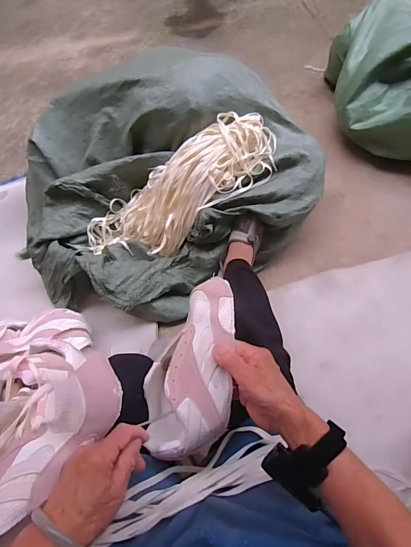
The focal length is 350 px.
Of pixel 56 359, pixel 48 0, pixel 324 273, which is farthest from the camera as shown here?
pixel 48 0

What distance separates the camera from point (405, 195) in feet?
3.424

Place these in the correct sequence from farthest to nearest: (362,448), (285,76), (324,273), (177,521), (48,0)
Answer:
(48,0) > (285,76) > (324,273) > (362,448) > (177,521)

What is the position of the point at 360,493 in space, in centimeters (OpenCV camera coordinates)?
(14.1, 20.0, 31.5)

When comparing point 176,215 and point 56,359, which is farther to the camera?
point 176,215

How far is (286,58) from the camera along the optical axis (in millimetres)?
1451

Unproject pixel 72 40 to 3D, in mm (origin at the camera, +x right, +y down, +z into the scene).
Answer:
(-589, -1033, 1537)

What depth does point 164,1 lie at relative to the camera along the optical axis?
5.402 feet

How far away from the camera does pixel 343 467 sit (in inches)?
13.03

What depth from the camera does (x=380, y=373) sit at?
83.7 cm

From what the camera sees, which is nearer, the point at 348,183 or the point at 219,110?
the point at 219,110

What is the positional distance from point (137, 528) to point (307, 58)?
1.643m

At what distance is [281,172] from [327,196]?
0.263 m

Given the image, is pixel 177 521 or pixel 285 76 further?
pixel 285 76

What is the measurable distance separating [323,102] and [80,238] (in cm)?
103.1

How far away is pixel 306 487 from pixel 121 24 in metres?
1.914

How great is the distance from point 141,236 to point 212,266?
0.677 feet

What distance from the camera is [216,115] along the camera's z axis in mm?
837

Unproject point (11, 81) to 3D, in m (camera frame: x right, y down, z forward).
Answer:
(-0.822, -0.816, 1.469)

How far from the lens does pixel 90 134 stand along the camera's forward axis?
90.0cm

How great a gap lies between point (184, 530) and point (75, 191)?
75.7cm

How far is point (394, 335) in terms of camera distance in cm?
85.9

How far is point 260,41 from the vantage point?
151.0cm
